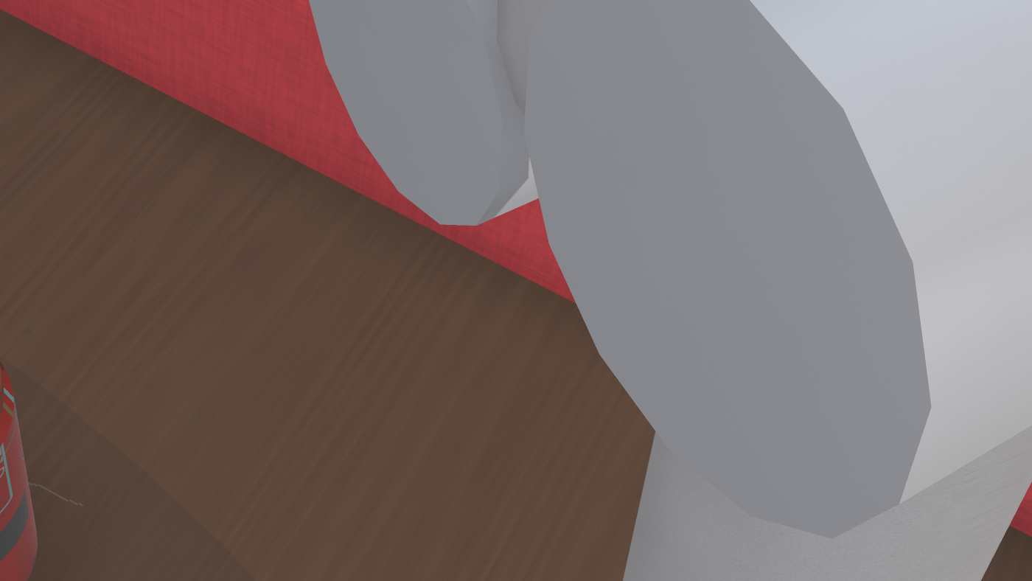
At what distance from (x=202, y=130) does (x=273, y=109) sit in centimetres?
4.8

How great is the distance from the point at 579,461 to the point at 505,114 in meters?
0.422

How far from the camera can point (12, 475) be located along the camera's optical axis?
25.92 inches

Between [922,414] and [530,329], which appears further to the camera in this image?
[530,329]

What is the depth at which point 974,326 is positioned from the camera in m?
0.237

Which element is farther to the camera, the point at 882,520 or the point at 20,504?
the point at 20,504

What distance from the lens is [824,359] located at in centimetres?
25.4

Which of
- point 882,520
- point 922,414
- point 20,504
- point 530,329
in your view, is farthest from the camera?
point 530,329

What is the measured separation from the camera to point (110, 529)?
0.758 meters

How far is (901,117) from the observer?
0.756ft

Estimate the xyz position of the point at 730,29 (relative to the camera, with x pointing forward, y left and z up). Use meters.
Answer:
(0.241, -0.030, 0.037)

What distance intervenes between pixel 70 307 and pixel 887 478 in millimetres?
623

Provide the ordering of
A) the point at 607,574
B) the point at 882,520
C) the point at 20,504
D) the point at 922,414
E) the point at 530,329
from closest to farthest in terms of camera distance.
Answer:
the point at 922,414 < the point at 882,520 < the point at 20,504 < the point at 607,574 < the point at 530,329

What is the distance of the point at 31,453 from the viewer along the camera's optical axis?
772 millimetres

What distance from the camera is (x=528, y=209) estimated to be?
0.824m

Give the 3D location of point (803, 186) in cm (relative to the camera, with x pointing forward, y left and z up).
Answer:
(24.1, -4.0, 1.5)

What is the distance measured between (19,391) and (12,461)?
0.140m

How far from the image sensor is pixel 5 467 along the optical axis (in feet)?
2.120

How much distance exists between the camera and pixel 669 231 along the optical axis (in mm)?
277

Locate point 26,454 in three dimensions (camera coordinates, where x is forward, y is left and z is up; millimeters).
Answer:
(771, 219, -74)

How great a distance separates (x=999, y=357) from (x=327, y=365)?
0.601 meters

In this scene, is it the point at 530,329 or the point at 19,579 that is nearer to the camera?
the point at 19,579

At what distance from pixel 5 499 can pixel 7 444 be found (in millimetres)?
34
